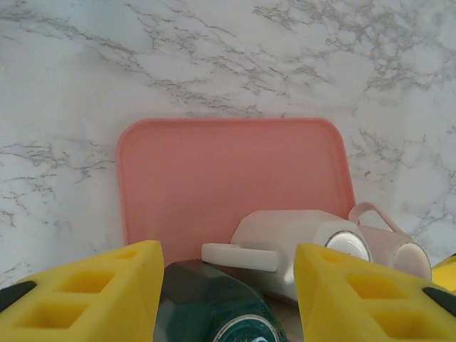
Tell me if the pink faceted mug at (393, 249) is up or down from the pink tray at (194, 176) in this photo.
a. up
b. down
b. down
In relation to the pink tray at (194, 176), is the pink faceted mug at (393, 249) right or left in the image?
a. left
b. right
b. right
